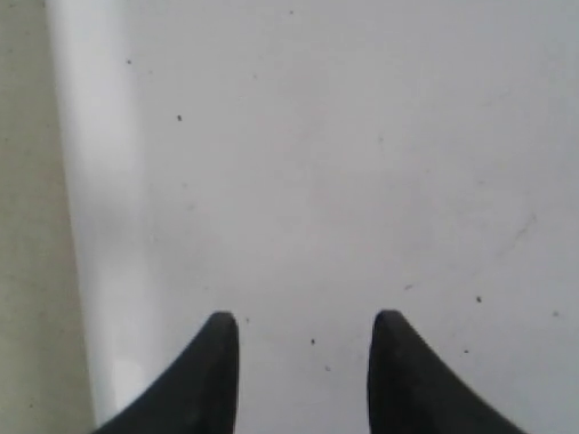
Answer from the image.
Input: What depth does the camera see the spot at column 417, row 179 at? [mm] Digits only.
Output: 148
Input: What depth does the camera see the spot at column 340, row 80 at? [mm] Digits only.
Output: 151
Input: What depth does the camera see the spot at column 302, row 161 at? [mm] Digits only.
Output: 153
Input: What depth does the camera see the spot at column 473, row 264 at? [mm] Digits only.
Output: 146
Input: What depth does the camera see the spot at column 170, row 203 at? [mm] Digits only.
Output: 160
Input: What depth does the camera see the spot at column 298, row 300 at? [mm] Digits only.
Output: 154
